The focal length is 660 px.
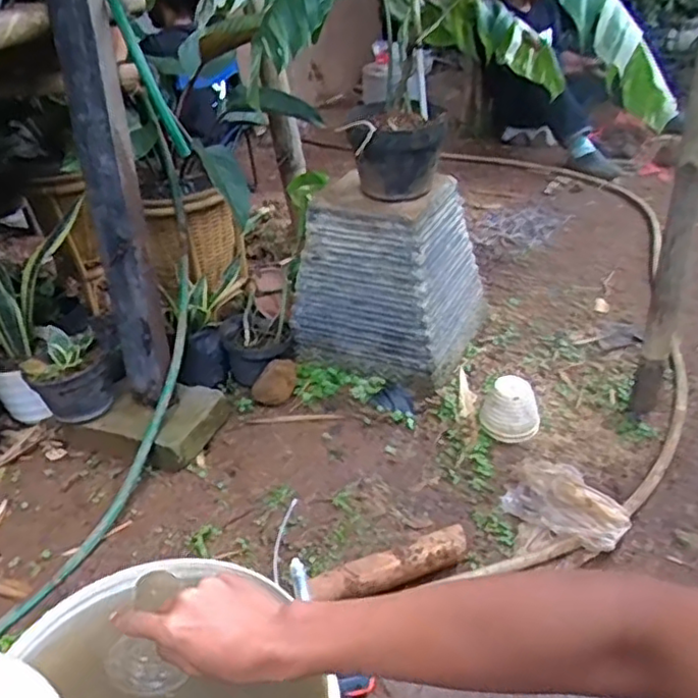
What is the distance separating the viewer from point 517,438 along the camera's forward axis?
4.666 ft

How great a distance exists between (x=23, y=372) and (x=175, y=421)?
339mm

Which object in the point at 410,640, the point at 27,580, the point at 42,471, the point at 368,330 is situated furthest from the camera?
the point at 368,330

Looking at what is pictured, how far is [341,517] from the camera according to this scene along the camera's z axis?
1271 mm

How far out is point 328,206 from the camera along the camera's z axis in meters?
1.497

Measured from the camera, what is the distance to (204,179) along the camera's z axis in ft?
4.909

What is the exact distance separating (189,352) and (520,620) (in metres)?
1.208

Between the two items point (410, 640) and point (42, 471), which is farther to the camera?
point (42, 471)

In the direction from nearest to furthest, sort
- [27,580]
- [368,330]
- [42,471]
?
[27,580] < [42,471] < [368,330]

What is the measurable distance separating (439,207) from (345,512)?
70.6 cm

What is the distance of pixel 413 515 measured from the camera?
4.188 ft

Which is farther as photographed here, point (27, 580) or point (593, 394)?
point (593, 394)

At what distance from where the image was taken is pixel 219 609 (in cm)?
51.7

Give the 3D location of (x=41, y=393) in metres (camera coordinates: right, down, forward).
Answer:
(-0.645, 0.094, 1.382)

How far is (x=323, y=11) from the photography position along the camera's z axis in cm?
113.1

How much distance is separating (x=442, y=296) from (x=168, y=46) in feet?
5.618

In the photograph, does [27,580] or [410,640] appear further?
[27,580]

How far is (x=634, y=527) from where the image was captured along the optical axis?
1.206 metres

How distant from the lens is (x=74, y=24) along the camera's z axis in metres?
1.090

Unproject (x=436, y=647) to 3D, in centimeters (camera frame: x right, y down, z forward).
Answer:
(5.7, 19.6, 43.9)

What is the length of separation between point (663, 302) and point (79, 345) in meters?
1.215

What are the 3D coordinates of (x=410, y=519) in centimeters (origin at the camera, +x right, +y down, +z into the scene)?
(11.6, 32.3, 126.4)

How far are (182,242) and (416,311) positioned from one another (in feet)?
1.832
